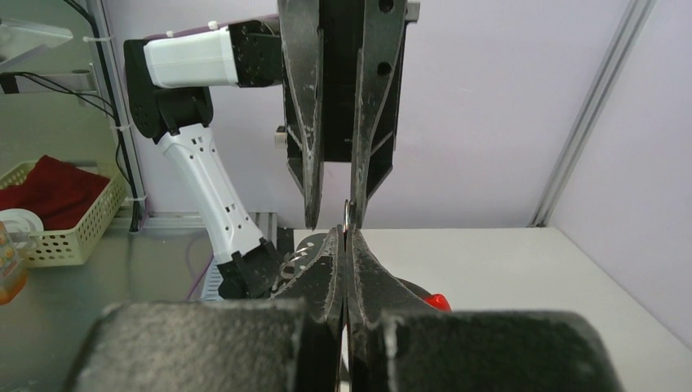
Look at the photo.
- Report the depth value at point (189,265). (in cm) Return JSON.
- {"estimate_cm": 67.3}
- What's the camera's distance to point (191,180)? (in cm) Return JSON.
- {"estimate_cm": 48.1}
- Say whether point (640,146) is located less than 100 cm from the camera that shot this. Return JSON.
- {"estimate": true}
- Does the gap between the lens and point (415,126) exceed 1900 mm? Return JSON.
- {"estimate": false}
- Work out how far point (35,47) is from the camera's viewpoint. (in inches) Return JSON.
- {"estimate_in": 17.7}
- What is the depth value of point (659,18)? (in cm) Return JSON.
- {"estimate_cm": 68.3}
